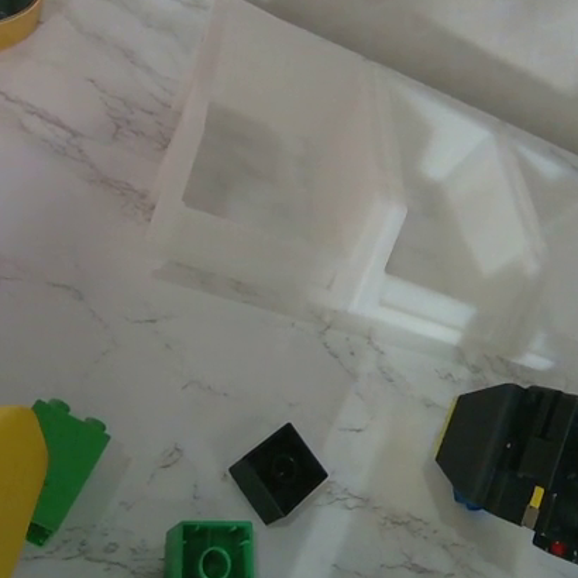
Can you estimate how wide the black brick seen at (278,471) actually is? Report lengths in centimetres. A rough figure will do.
4 cm
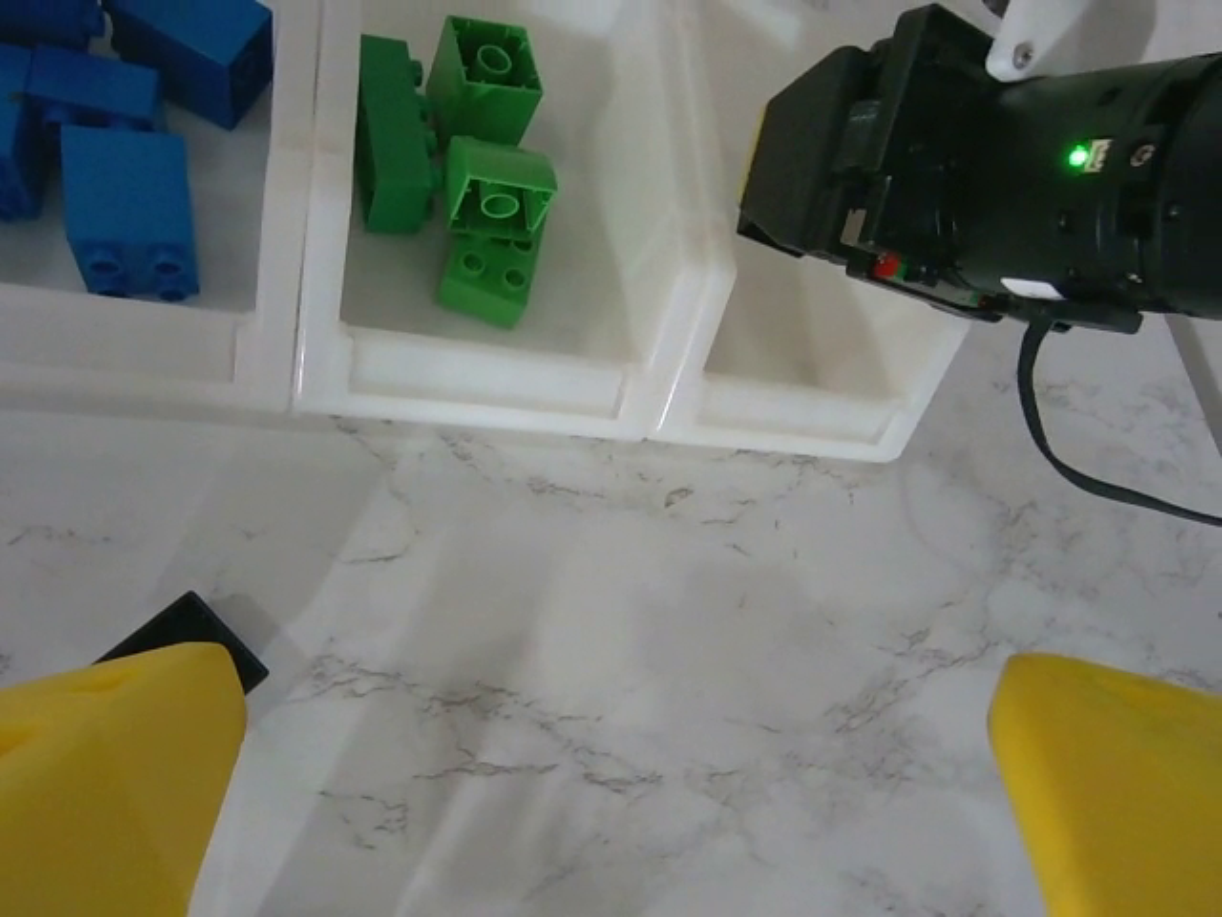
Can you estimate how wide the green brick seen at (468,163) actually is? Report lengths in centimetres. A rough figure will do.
4 cm
